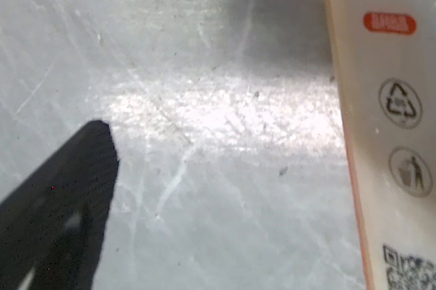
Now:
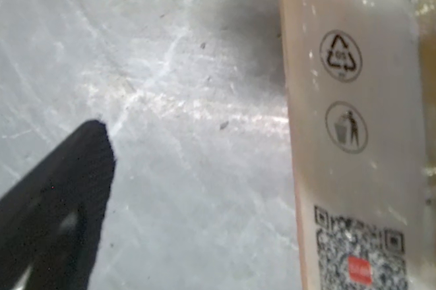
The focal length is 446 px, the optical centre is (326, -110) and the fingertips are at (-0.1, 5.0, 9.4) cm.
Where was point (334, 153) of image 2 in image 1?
[400, 196]
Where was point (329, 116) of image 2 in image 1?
[392, 161]
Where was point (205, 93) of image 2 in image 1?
[262, 141]
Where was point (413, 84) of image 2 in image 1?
out of view
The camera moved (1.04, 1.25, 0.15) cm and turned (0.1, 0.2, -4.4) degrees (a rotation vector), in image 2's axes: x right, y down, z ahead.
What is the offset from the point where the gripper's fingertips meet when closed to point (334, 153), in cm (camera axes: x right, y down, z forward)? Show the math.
Match in image 1: (400, 196)
Lens distortion: small
With the camera's turn undone = (400, 196) rotated by (-0.1, -0.2, 4.4) degrees = (375, 202)
Parallax in y = 202 - 153 = 49 px
Pixels from centre = 202 - (-110) = 312 px
Depth = (focal length * move down - pixels from centre * move ahead) / parallax = (446 * 1.25 - 312 * 0.15) / 49 = (557.5 - 46.8) / 49 = 510.7 / 49 = 10.4 cm
Right of the camera: about 0.2 cm
Down from the camera: about 5.8 cm
From the fingertips = (right, down, depth) - fingertips = (0.2, 5.8, 10.4) - (-0.1, 5.0, 9.4) = (0.3, 0.8, 1.0) cm
Between the fingers? maybe
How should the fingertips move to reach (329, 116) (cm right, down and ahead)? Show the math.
Match in image 1: (392, 161)
Lens distortion: small
With the camera's turn undone = (392, 161) rotated by (-0.1, -0.2, 4.4) degrees = (369, 166)
Parallax in y = 166 - 116 = 50 px
Pixels from centre = 166 - (-110) = 276 px
Depth = (focal length * move down - pixels from centre * move ahead) / parallax = (446 * 1.25 - 276 * 0.15) / 50 = (557.5 - 41.4) / 50 = 516.1 / 50 = 10.3 cm
Right of the camera: about 0.1 cm
Down from the camera: about 4.9 cm
From the fingertips = (right, down, depth) - fingertips = (0.1, 4.9, 10.3) - (-0.1, 5.0, 9.4) = (0.2, -0.1, 0.9) cm
Between the fingers? maybe
